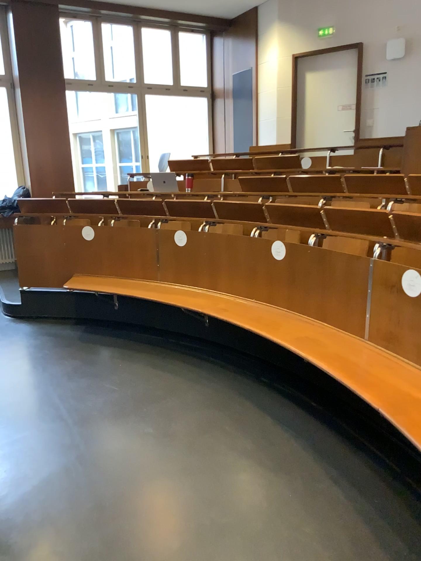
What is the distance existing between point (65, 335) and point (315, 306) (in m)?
2.41

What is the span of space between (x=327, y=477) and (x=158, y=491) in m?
0.82

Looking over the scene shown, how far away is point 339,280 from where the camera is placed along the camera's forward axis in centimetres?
290

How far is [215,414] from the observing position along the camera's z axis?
2.91 meters

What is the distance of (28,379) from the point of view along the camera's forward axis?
136 inches

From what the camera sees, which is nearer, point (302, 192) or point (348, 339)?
point (348, 339)

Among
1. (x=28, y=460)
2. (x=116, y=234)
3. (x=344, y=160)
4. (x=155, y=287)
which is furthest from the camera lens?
(x=344, y=160)

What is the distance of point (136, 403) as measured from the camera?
307cm

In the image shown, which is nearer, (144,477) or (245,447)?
(144,477)

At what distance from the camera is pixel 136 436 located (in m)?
2.69

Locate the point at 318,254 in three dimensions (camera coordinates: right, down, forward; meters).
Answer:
(0.71, -0.13, 3.04)

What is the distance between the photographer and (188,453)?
2.52 m

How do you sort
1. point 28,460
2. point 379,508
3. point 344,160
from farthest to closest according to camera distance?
1. point 344,160
2. point 28,460
3. point 379,508

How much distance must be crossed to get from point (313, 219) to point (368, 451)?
154cm

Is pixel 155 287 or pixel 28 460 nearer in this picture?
pixel 28 460

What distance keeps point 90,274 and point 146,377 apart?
62.6 inches

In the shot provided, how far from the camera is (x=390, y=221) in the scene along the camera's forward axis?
2.67 metres

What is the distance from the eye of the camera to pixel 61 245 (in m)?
4.70

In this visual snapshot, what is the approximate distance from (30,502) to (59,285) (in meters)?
2.92

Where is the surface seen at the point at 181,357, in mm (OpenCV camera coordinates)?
(-226, 678, 3818)

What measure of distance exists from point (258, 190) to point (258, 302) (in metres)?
1.45

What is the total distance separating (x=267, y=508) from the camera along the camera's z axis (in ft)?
6.91

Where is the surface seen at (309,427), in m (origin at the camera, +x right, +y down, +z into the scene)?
(0.58, 0.90, 2.73)
